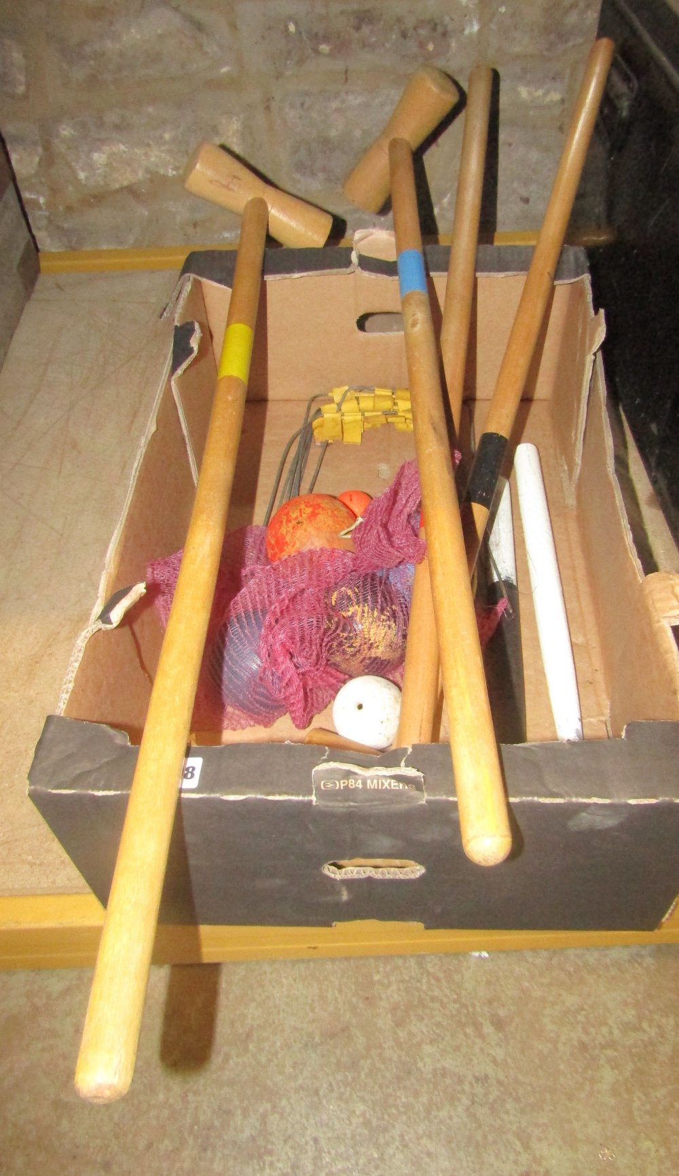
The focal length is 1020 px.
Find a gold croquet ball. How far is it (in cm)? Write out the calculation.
Location: (365, 627)
Edge pixels: (363, 575), (365, 672)
Apparent size = √((365 − 363)² + (672 − 575)²) = 97 px
Actual size ≈ 9.6 cm
Depth = focal length × actual size / apparent size = 1020 × 9.6 / 97 = 100.9 cm
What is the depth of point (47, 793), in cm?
78.0
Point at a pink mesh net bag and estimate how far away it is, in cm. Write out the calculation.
Location: (304, 615)
Edge pixels: (196, 693), (417, 535)
Apparent size = √((417 − 196)² + (693 − 535)²) = 272 px
Actual size ≈ 27.3 cm
Depth = focal length × actual size / apparent size = 1020 × 27.3 / 272 = 102.4 cm
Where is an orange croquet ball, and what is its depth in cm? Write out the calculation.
Location: (308, 524)
Edge pixels: (267, 539), (352, 511)
Apparent size = √((352 − 267)² + (539 − 511)²) = 89 px
Actual size ≈ 9.7 cm
Depth = focal length × actual size / apparent size = 1020 × 9.7 / 89 = 111.2 cm
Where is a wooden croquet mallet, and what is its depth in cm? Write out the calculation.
Location: (167, 714)
Edge pixels: (96, 1095), (259, 199)
Apparent size = √((259 − 96)² + (1095 − 199)²) = 911 px
Actual size ≈ 67.5 cm
Depth = focal length × actual size / apparent size = 1020 × 67.5 / 911 = 75.6 cm
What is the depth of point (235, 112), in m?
1.420
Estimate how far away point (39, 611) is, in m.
1.155
